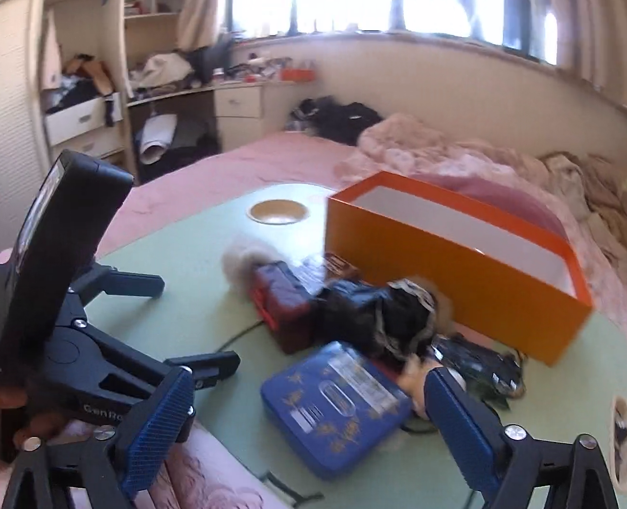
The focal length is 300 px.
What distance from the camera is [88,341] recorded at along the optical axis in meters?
0.132

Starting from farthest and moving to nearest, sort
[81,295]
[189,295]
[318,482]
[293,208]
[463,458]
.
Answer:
[293,208], [189,295], [81,295], [318,482], [463,458]

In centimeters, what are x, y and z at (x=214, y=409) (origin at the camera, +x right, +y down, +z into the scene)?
(-6.1, 9.5, 15.7)

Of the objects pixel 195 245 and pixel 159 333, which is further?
pixel 195 245

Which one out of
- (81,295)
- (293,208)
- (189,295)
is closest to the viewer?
(81,295)

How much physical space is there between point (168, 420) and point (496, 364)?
0.654ft

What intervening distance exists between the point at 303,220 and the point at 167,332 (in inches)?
9.30

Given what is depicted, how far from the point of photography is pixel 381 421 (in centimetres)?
13.3

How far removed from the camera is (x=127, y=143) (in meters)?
1.420

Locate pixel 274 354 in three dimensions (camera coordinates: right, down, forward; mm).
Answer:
(-28, 71, 200)

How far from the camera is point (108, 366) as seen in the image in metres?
0.126

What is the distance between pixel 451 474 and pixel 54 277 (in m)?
0.228

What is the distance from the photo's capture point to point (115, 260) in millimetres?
324

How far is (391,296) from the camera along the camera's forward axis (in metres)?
0.193

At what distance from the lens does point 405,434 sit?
0.139 metres

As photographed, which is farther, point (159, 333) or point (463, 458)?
point (159, 333)

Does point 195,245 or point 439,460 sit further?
point 195,245

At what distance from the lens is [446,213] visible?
1.001 feet

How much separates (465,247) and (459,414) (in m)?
0.166

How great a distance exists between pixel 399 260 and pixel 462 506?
19.5cm

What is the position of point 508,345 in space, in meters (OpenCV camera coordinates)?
(0.166, 0.072, 0.200)

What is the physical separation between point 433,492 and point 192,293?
9.93 inches

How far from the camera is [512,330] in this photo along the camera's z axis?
0.197 metres
